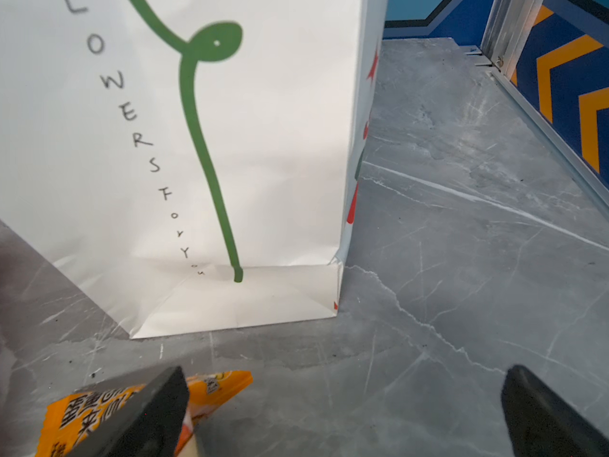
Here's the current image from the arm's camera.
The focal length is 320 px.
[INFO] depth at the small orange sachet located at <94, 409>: 15.4 cm
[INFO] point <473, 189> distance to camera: 23.6 cm
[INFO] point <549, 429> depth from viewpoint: 7.2 cm
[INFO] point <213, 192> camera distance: 11.6 cm
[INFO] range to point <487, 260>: 20.0 cm
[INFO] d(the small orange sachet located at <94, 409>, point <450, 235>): 20.7 cm
